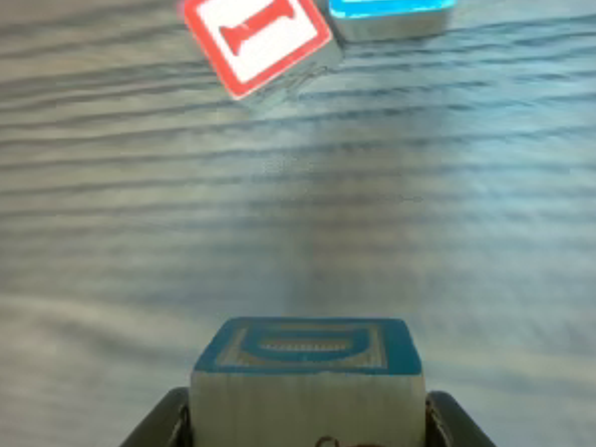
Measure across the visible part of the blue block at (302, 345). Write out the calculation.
Physical span ≈ 3.1 cm
Edge pixels: (209, 345), (414, 345)
Apparent span = 414 - 209 = 205 px
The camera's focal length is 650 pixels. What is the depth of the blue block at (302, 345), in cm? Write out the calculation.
Depth = focal length · physical span / apparent span = 650 · 3.1 / 205 = 9.8 cm
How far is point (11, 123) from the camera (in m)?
0.206
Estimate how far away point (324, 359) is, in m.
0.093
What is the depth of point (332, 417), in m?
0.085
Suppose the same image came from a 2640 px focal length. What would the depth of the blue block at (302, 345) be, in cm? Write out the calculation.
Depth = focal length · physical span / apparent span = 2640 · 3.1 / 205 = 39.9 cm
